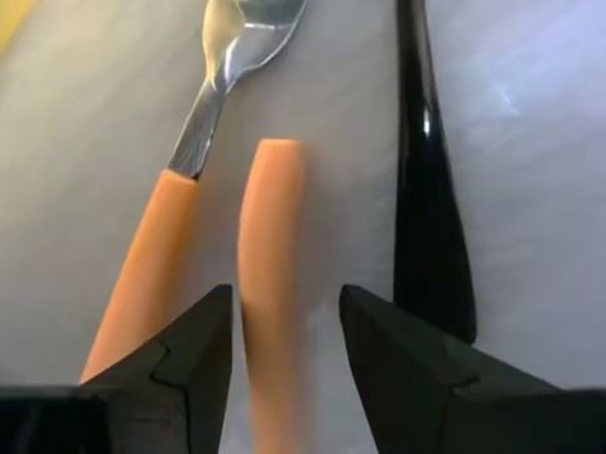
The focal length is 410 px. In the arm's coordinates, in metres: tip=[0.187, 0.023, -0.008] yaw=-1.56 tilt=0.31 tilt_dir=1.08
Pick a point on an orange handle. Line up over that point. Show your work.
Orange handle: pixel (269, 252)
Spot straight below the gripper: (290, 301)
Error right in the picture ≈ -0.004 m
Error up in the picture ≈ 0.015 m
Picture right, in the arm's axes = (cos(yaw), sin(yaw)) = (cos(-1.56), sin(-1.56)) = (0.011, -1.000)
Picture up, in the arm's axes = (-sin(yaw), cos(yaw)) = (1.000, 0.011)
Move = error right × picture right + error up × picture up = -0.004 × (0.011, -1.000) + 0.015 × (1.000, 0.011) = (0.015, 0.004) m
Target = tip + move = (0.187, 0.023) + (0.015, 0.004) = (0.202, 0.027) m
Distance to move = √(0.015² + 0.004²) = 0.016 m
Already lined up (within 0.02 m)? 0.016 < 0.02, so yes
